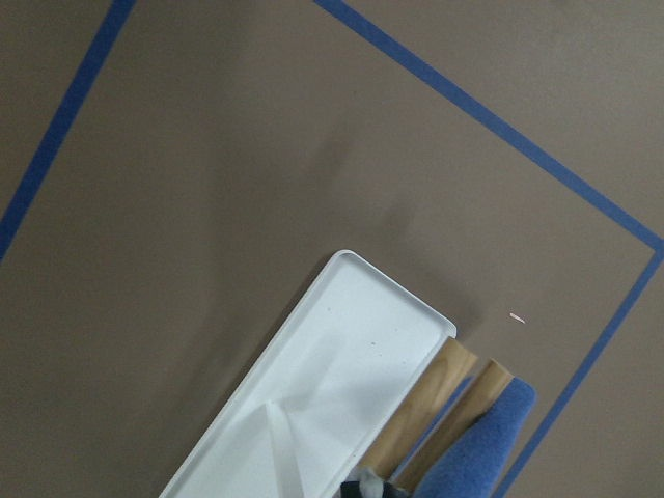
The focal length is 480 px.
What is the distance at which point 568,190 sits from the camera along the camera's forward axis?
344mm

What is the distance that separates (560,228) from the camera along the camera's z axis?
0.350 m

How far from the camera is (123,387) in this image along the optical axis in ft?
1.043

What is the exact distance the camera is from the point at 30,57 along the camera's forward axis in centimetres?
26.7

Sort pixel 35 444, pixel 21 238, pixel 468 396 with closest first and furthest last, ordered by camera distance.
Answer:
pixel 468 396 → pixel 21 238 → pixel 35 444

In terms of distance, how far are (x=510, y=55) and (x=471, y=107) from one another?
4.2 centimetres

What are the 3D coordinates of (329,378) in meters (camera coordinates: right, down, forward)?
(-0.002, 0.089, 0.342)

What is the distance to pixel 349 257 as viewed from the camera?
0.325 meters

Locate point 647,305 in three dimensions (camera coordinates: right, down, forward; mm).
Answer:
(247, 42, 377)

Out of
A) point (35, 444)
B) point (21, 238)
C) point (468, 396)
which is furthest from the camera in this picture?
point (35, 444)

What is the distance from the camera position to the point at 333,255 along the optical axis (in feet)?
1.055

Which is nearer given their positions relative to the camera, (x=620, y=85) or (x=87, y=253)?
(x=87, y=253)

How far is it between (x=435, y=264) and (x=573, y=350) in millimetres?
138

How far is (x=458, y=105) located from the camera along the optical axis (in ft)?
1.039

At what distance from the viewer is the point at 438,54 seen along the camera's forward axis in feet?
1.006

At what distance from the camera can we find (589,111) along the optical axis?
334mm

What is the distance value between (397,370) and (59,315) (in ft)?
0.748

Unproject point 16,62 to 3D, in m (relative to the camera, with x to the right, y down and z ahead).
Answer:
(-0.176, -0.105, 0.267)

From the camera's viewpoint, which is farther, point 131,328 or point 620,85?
point 620,85

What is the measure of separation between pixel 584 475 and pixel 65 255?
16.99 inches

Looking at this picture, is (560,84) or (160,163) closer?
(160,163)

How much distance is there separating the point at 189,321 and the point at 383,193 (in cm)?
15.3

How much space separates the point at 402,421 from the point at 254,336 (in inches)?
5.59
